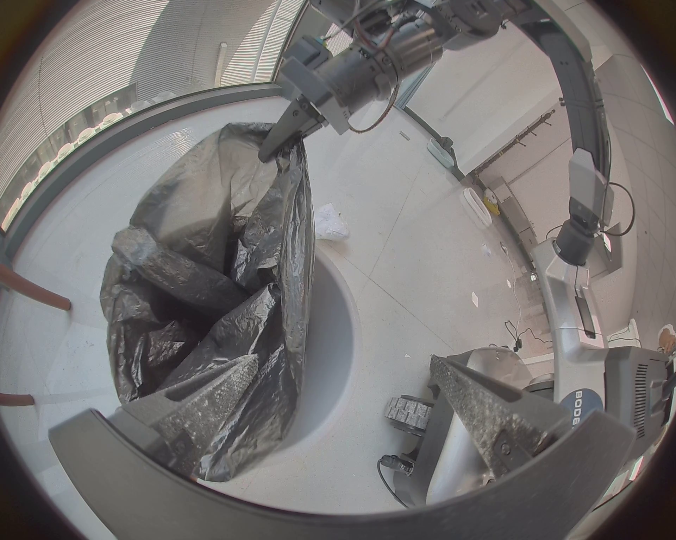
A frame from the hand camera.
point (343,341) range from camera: 0.186 m
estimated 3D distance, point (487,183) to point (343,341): 3.889 m
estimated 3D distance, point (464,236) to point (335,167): 0.967 m
